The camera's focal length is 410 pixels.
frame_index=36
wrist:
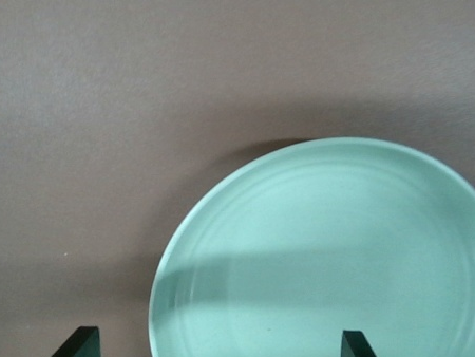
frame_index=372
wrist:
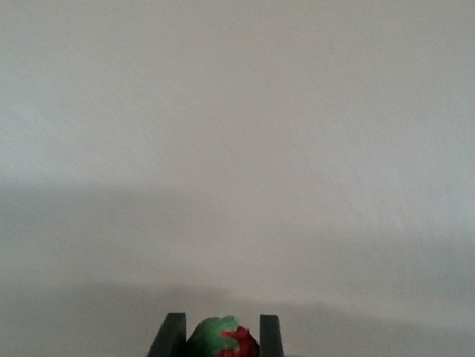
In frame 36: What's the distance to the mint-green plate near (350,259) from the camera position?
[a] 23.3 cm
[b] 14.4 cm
[a]
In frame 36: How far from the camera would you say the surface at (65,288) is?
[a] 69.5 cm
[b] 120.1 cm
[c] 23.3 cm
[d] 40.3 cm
[c]
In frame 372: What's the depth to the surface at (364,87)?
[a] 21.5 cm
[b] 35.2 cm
[a]
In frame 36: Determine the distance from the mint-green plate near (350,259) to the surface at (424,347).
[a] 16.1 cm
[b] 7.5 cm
[b]
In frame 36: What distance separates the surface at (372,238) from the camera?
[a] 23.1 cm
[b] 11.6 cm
[a]
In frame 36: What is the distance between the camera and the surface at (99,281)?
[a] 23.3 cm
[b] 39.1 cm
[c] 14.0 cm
[a]
